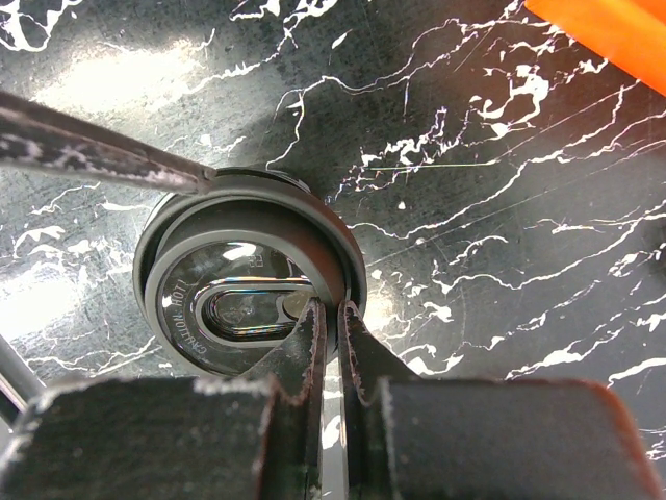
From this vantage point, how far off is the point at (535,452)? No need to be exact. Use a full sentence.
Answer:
The point at (535,452) is at a depth of 3 cm.
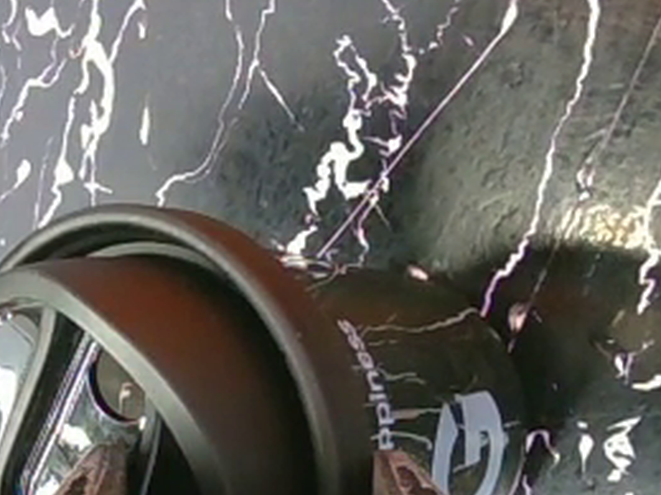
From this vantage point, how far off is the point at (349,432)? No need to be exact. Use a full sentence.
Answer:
The point at (349,432) is at a depth of 13 cm.
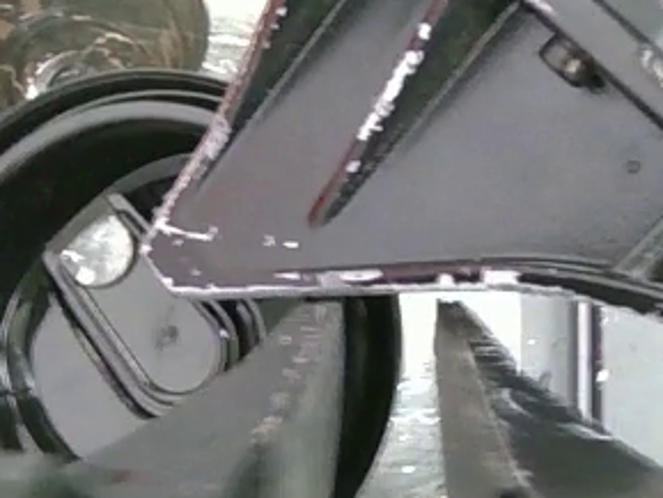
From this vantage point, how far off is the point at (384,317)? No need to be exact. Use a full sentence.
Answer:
The point at (384,317) is at a depth of 15 cm.
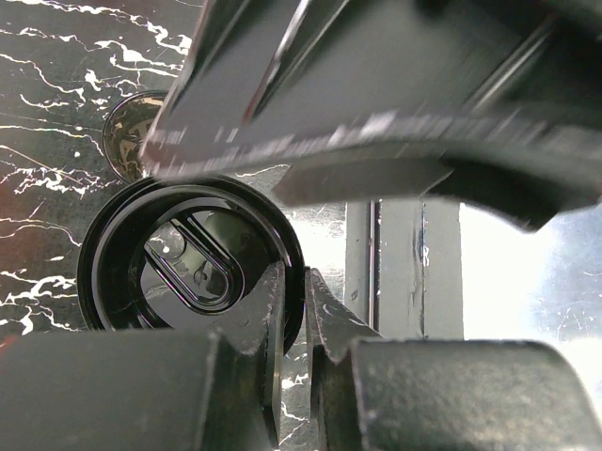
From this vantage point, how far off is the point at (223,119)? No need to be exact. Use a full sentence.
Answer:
The point at (223,119) is at a depth of 9 cm.
